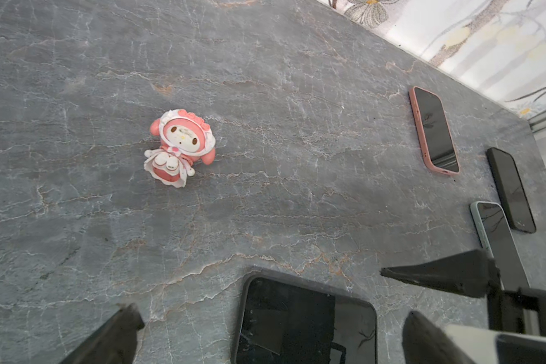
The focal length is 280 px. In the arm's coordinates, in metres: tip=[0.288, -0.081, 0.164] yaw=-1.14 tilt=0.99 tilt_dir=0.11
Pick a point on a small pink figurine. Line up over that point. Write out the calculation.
Small pink figurine: at (183, 132)
Where the gripper would land: (181, 315)
Offset right in the picture ≈ -0.023 m
Offset up in the picture ≈ 0.132 m
Picture right, in the arm's axes = (cos(yaw), sin(yaw)) = (cos(-1.14), sin(-1.14)) = (0.418, -0.909)
Picture up, in the arm's axes = (-sin(yaw), cos(yaw)) = (0.909, 0.418)
Move = offset right * picture right + offset up * picture up = -0.023 * (0.418, -0.909) + 0.132 * (0.909, 0.418) = (0.110, 0.076) m
Goal = tip + move = (0.288, -0.081) + (0.110, 0.076) = (0.398, -0.005) m
Length of the move = sqrt(0.110^2 + 0.076^2) = 0.134 m
Lined up before the move (within 0.02 m)? 0.134 >= 0.02, so no
